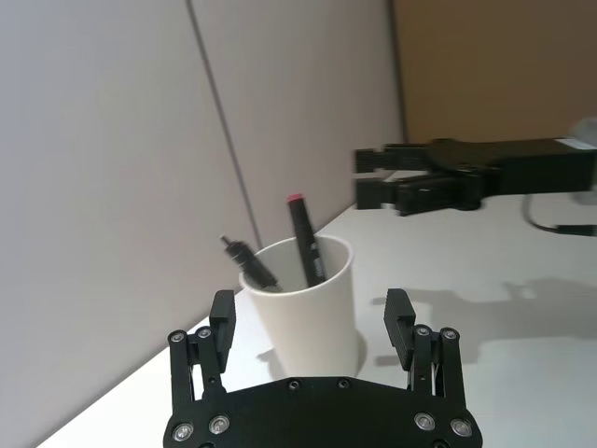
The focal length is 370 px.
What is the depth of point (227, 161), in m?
0.46
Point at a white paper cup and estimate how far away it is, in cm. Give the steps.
Position in the image: (308, 321)
Edges: (257, 310), (353, 305)
Size in the image = √((353 - 257)² + (310 - 305)²) = 96 px
Physical size ≈ 7.1 cm
Depth = focal length · physical size / size in the image = 370 · 7.1 / 96 = 27.4 cm
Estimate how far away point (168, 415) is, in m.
0.32
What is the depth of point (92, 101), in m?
0.33
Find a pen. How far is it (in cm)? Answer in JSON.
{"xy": [303, 231], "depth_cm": 30.2}
